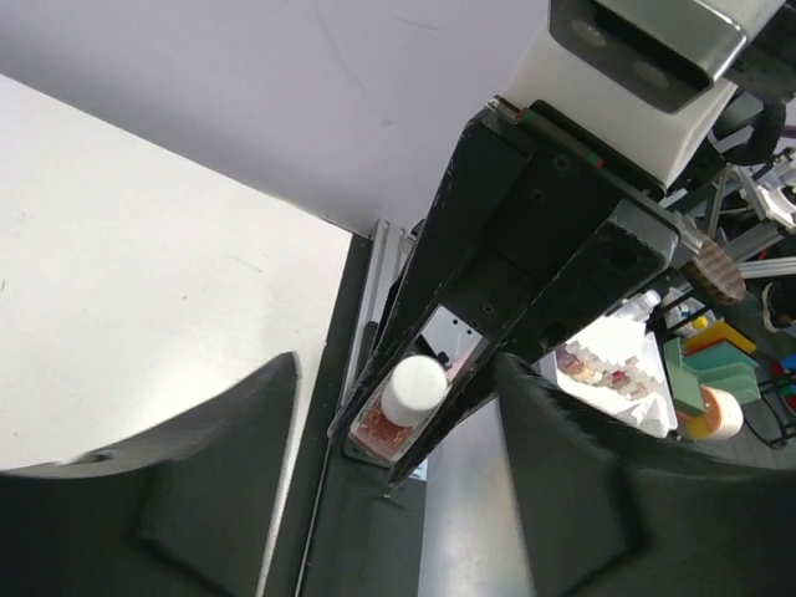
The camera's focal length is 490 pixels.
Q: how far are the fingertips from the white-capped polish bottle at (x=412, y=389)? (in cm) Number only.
1.3

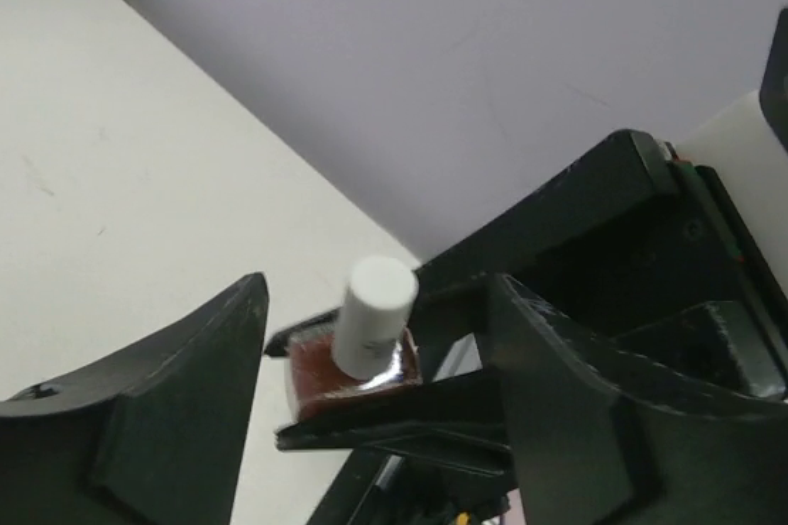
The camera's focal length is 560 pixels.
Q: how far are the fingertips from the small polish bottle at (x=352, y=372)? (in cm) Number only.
2.4

